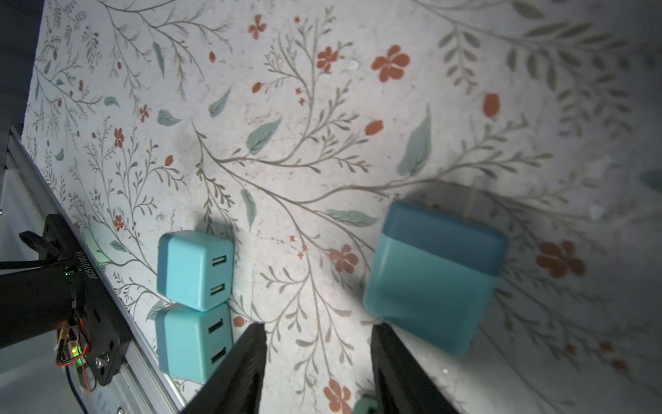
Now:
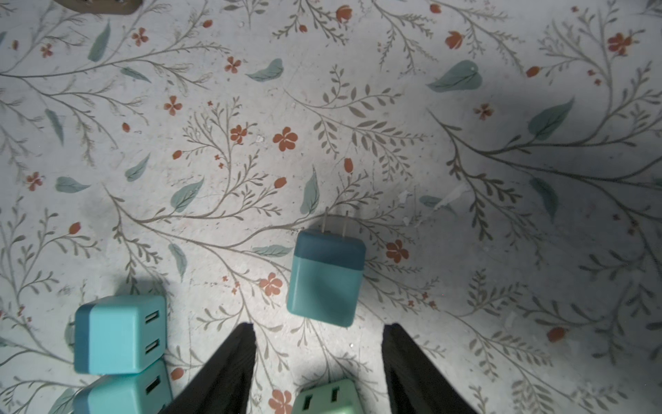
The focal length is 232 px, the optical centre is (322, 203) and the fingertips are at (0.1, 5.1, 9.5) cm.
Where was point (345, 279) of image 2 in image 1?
[462, 282]
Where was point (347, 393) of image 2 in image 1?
out of view
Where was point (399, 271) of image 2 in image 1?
[557, 293]
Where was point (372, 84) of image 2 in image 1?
out of view
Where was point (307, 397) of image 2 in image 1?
[370, 409]
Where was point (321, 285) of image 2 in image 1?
[418, 281]
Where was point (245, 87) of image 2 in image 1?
out of view
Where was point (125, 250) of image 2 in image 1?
[204, 188]
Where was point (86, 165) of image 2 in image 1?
[179, 98]
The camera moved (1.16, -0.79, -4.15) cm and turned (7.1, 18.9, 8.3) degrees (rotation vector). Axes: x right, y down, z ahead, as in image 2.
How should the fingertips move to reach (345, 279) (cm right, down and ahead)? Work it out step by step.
In image 1: (462, 282)
Lens distortion: small
Corrected for the turn = (462, 282) rotated by (-7.1, -18.9, -8.3) degrees = (386, 288)
Parallax in x = 386 − 345 = 41 px
Pixels from centre = 386 − 322 = 64 px
Depth = (focal length × move right − pixels from centre × move ahead) ÷ parallax = (232 × 1.16 − 64 × (-4.15)) ÷ 41 = (269.12 − (-265.6)) ÷ 41 = 534.72 ÷ 41 = 13.0 cm
Right of the camera ≈ 1.3 cm
Down from the camera ≈ 3.9 cm
Offset = (right, down, depth) − fingertips = (1.3, 3.9, 13.0) − (0.1, 5.1, 9.5) = (1.2, -1.2, 3.5) cm
Between the fingers? no
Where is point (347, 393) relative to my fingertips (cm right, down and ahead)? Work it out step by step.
In image 1: out of view, so can't triangulate
Estimated depth ≈ 13.9 cm
Right of the camera ≈ 1.5 cm
Down from the camera ≈ 10.6 cm
Offset = (right, down, depth) − fingertips = (1.5, 10.6, 13.9) − (0.1, 5.1, 9.5) = (1.4, 5.5, 4.4) cm
Between the fingers? no
